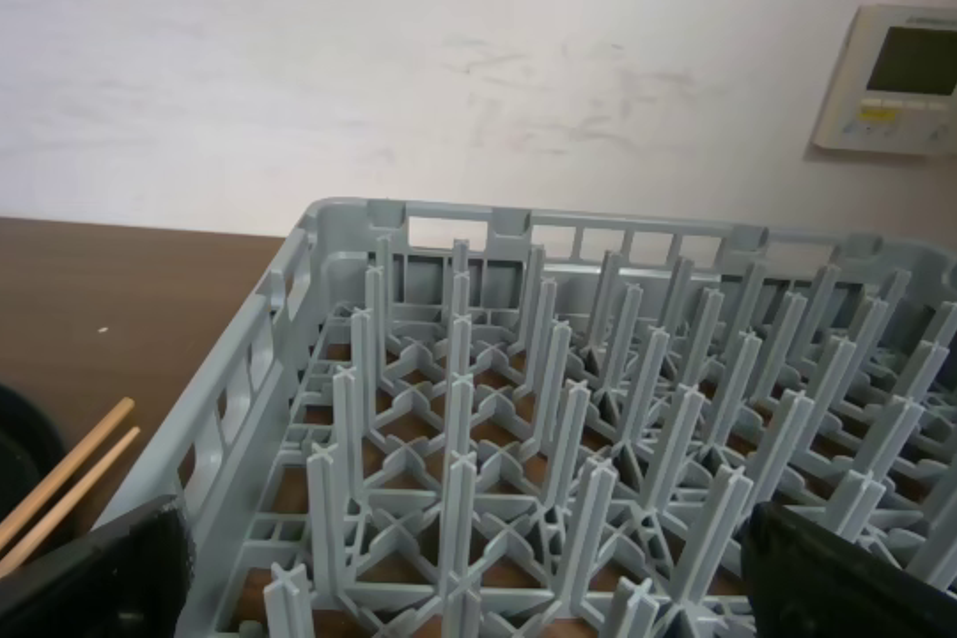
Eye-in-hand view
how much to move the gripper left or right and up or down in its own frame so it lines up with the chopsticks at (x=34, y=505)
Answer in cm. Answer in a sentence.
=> In the gripper's own frame, pointing the fingers straight at the chopsticks at (x=34, y=505) calls for a shift of 20.1 cm to the left and 11.9 cm down.
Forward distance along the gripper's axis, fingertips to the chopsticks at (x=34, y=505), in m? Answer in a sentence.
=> The axial distance from the jaws to the chopsticks at (x=34, y=505) is 0.132 m.
